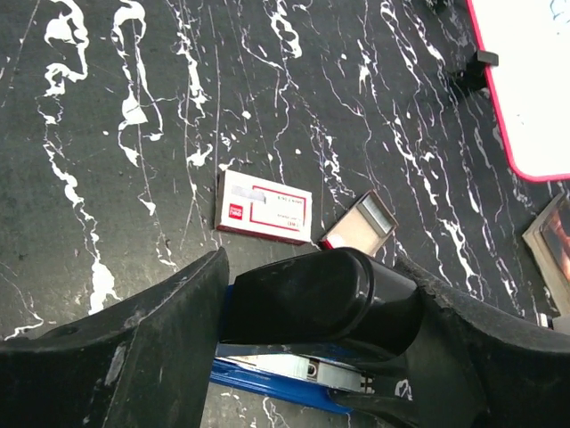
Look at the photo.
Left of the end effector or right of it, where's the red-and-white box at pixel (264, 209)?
Left
